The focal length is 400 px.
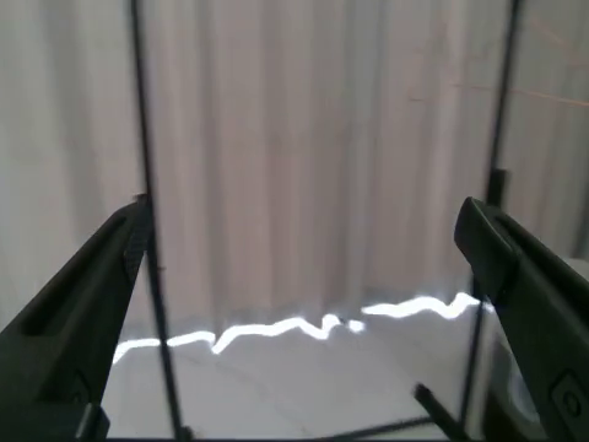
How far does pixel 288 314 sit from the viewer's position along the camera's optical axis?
1.611m

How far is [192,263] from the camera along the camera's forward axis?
143.0 cm

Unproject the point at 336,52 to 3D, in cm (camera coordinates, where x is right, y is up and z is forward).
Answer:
(14.1, 56.3, 134.8)

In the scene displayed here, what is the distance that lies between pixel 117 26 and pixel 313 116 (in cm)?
67.2

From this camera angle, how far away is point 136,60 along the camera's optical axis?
618mm

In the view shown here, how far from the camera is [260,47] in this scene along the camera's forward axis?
128.1 cm

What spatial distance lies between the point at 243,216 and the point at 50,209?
24.81 inches

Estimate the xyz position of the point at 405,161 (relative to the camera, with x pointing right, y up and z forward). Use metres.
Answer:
(0.417, 0.223, 1.537)

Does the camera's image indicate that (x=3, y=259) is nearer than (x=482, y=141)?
Yes

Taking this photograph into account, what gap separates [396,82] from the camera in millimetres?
1433

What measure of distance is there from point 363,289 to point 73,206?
1.101m

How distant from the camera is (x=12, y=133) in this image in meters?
1.152

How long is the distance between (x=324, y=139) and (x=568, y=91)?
1.008 meters

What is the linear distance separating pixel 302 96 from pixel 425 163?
55.1 cm

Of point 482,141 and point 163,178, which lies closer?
point 163,178

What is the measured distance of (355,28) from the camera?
4.392 feet

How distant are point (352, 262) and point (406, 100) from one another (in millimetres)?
633

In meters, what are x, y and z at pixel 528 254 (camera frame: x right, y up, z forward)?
(0.106, -0.015, 0.187)

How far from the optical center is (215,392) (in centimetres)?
128.6

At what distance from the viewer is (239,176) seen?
1.395 m

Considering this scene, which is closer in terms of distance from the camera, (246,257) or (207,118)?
(207,118)
